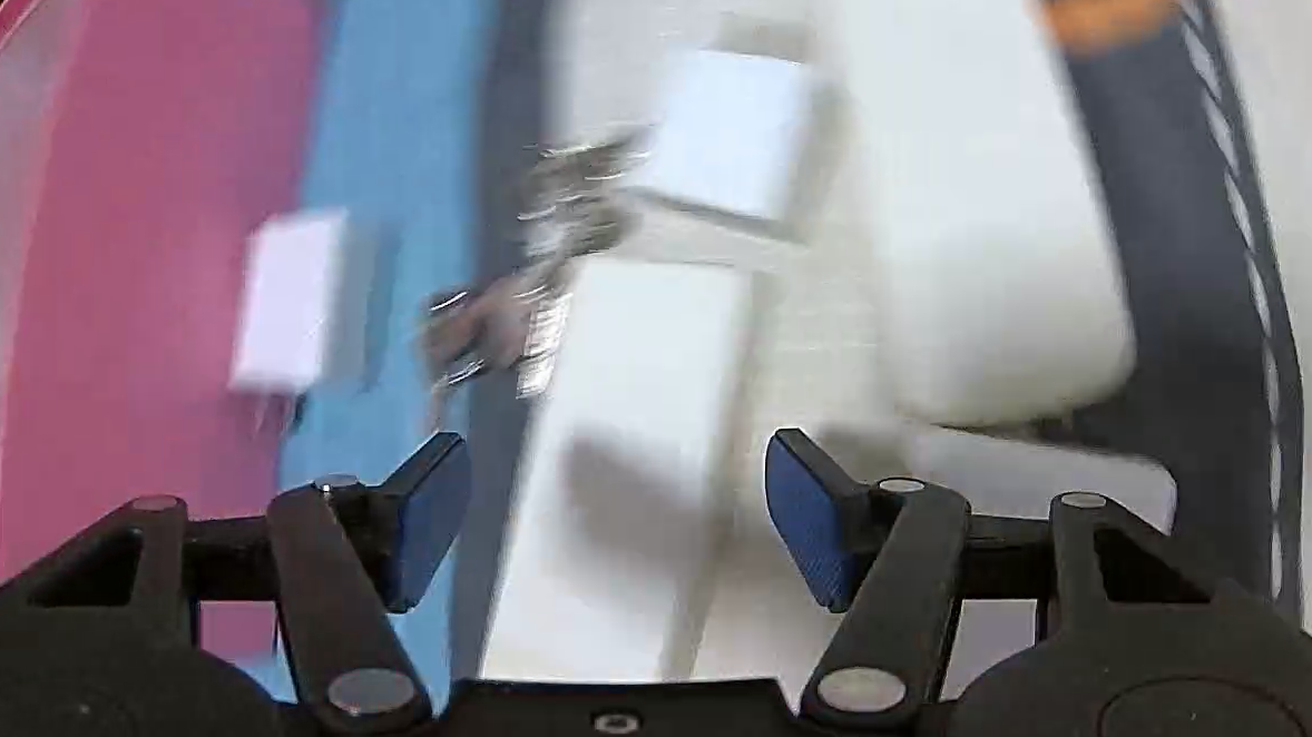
If you pull the small white block at column 292, row 294 toward the centre of the photo, on which side of it are you, left or right?
right
From which side should air be blown at the small white block at column 292, row 294 to move it toward the photo's middle, right or left?
left
